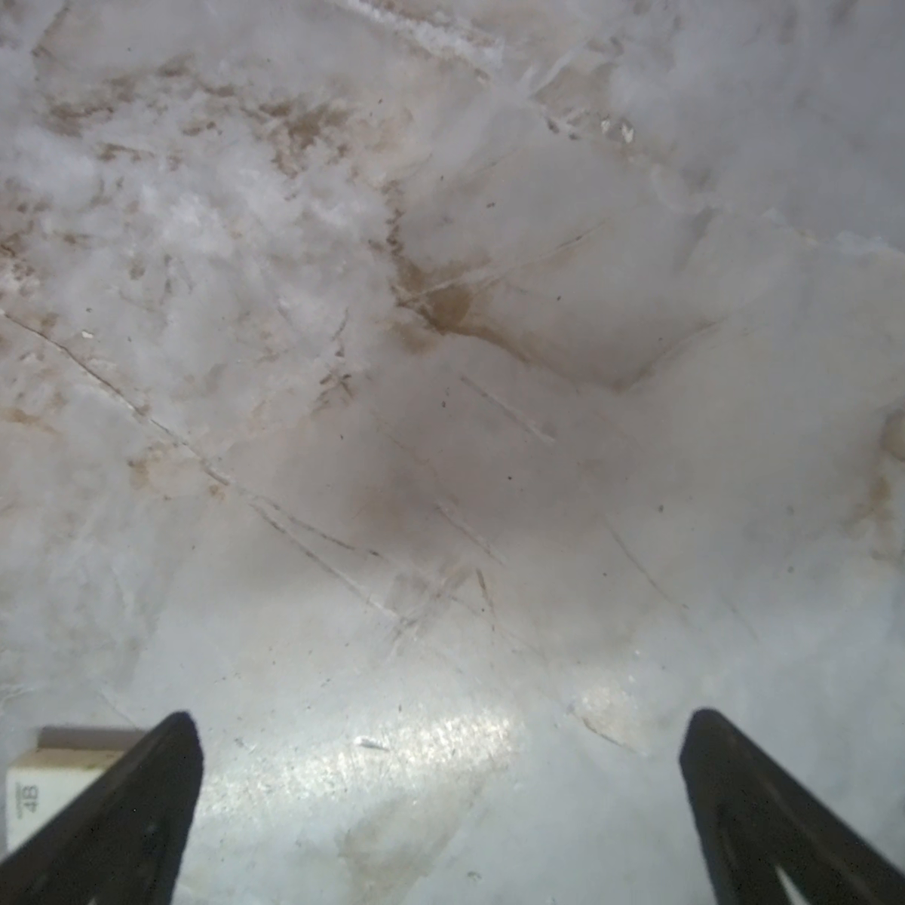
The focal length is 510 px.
Input: For alignment with the stray white eraser at (50, 774), would you move the gripper left or right?
Options: left | right
Output: left
Input: how far ahead along the gripper direction is the stray white eraser at (50, 774)
Options: 3.9 cm | 6.0 cm | 2.5 cm
Output: 2.5 cm
Input: wrist cam: the stray white eraser at (50, 774) above or below the jaws' center line, how far
Options: 5.0 cm down | 5.0 cm up
Output: 5.0 cm down
